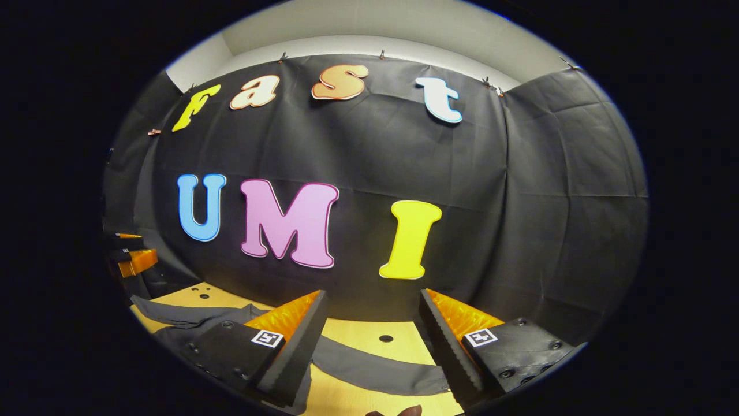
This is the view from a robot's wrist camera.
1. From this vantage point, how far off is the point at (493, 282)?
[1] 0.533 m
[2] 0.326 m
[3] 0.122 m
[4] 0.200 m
[1]
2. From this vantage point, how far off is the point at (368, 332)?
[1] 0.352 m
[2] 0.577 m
[2]
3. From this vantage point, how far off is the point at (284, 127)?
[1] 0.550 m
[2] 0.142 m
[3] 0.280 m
[1]
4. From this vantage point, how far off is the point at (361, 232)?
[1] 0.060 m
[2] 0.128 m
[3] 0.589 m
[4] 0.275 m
[3]
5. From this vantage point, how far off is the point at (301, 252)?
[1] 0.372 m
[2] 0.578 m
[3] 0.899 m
[2]
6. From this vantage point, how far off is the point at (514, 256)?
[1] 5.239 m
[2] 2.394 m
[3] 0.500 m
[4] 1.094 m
[3]
